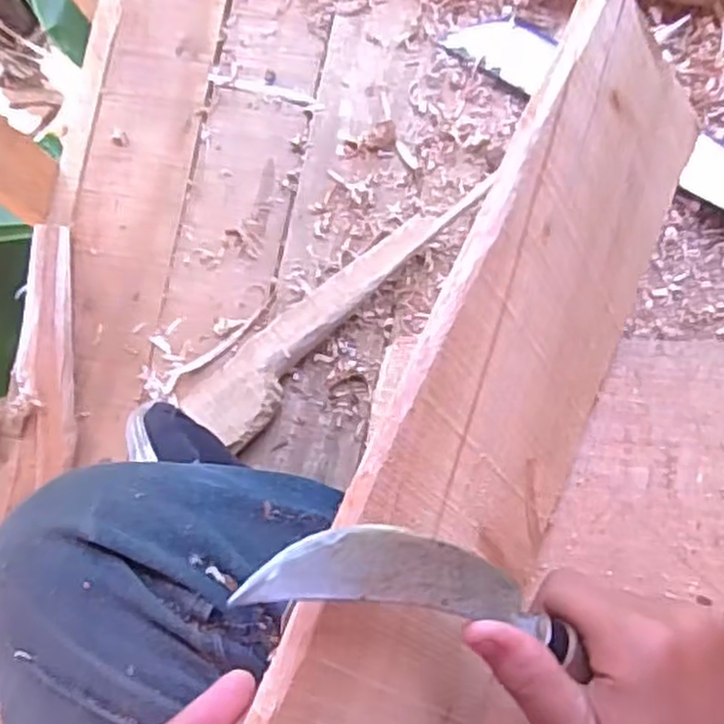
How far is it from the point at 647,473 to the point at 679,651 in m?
0.135

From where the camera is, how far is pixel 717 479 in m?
0.352

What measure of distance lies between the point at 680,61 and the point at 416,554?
473mm

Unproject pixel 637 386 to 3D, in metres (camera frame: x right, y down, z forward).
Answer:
(0.137, 0.014, 0.375)

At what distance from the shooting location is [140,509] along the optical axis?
1.173ft

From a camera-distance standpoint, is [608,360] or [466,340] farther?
[608,360]

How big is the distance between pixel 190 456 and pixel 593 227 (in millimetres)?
283

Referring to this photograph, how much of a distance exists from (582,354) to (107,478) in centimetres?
23.8

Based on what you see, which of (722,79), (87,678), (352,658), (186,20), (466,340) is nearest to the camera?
(352,658)

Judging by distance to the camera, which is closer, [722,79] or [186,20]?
[722,79]

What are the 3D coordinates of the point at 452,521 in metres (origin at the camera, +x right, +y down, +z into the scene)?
(0.035, 0.063, 0.287)

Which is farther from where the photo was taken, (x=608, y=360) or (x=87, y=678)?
(x=608, y=360)

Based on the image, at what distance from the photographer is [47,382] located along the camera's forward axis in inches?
22.99

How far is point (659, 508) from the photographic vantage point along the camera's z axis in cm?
35.2

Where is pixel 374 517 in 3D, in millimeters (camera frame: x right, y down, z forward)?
(4, 54, 255)

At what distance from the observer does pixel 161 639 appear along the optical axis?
33.4cm

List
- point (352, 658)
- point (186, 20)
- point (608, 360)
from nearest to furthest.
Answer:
point (352, 658) → point (608, 360) → point (186, 20)

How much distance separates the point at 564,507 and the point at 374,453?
0.141 m

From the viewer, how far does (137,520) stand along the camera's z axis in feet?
1.151

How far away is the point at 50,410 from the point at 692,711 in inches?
19.35

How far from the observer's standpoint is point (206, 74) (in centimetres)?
62.3

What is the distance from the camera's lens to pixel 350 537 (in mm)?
228

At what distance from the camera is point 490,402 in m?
0.299
